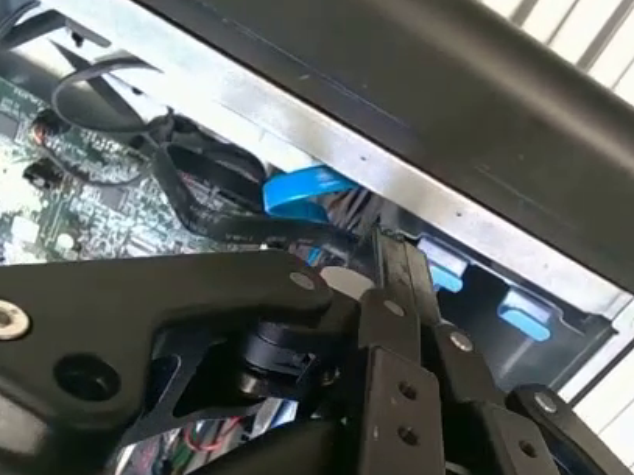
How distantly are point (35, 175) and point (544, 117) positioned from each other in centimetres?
26.6

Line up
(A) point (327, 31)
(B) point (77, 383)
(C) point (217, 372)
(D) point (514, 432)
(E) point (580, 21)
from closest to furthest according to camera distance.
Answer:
(B) point (77, 383) → (D) point (514, 432) → (C) point (217, 372) → (A) point (327, 31) → (E) point (580, 21)

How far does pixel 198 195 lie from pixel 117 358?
0.827 ft

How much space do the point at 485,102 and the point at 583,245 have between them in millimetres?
46

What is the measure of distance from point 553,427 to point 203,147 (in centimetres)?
23.7

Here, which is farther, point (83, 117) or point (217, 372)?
point (83, 117)

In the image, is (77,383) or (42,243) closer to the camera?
(77,383)

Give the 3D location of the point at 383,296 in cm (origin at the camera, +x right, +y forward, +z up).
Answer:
(1.5, 13.2, -1.3)

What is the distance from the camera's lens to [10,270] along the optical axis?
85 millimetres

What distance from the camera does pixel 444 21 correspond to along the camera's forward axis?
0.142 m

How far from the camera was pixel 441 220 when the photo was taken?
0.518 ft

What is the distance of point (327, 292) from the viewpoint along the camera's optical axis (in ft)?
0.408

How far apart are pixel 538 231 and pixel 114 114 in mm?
238

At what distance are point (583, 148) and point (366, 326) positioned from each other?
2.91 inches

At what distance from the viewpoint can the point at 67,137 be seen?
32.6cm

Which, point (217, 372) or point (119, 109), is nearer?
point (217, 372)

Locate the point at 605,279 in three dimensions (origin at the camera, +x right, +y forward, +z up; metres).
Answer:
(0.077, 0.159, -0.011)

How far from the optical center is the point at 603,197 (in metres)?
0.150

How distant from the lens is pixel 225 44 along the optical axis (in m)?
0.147

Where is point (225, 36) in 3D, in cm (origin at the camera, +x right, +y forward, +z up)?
(-2.0, 14.6, 4.5)

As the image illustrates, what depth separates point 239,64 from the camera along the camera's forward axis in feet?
0.488

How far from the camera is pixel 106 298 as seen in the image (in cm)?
8.9

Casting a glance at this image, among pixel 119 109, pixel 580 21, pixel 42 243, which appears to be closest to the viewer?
pixel 580 21
